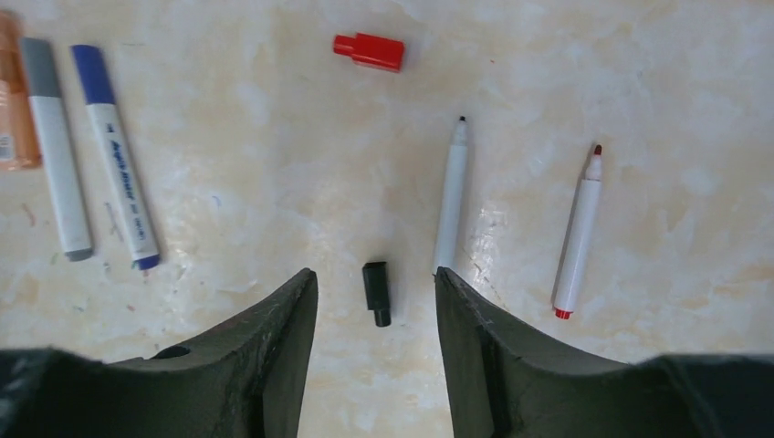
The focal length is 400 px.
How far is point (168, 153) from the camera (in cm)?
21.8
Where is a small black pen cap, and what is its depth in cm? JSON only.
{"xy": [377, 292], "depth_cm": 20.7}
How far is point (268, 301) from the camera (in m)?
0.107
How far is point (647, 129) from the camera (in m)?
0.190
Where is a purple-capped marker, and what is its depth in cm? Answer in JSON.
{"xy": [114, 154], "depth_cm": 21.3}
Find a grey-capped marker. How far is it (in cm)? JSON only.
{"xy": [56, 145], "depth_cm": 21.7}
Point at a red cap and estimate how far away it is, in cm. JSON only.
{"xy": [371, 49], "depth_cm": 18.9}
